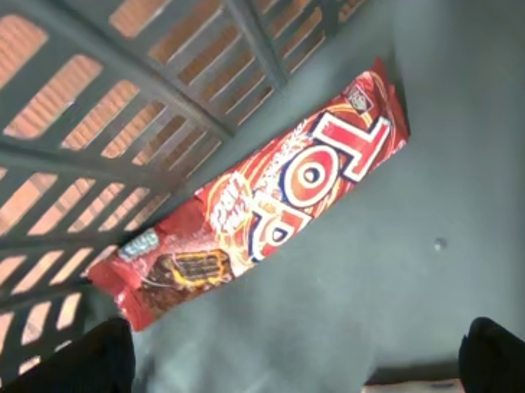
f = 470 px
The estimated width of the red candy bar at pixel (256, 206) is 4.4 cm.
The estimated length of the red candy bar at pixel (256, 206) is 17.2 cm.
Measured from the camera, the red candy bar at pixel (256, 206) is 23.0 cm away.
